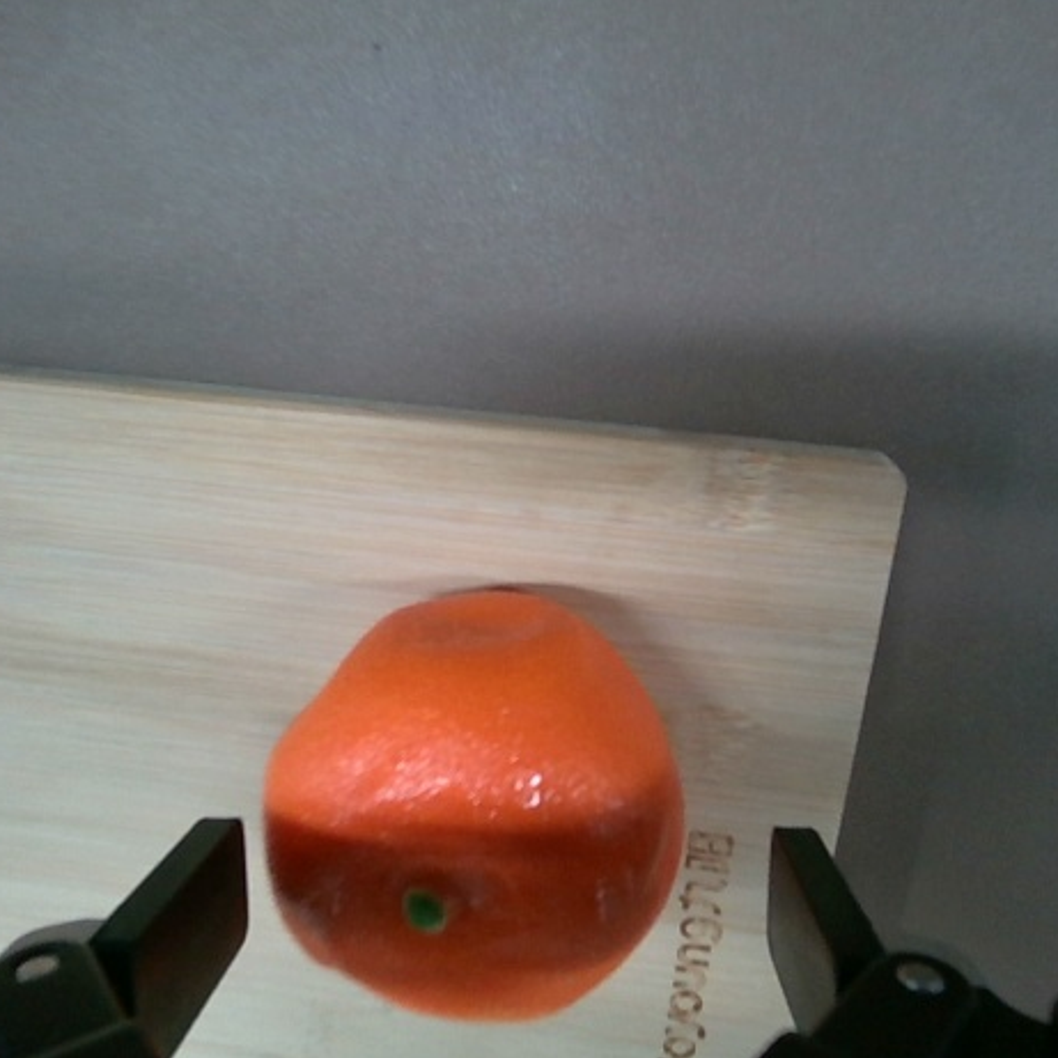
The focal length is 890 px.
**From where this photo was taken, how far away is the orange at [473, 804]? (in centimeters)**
13.8

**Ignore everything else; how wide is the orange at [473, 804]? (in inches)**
2.7

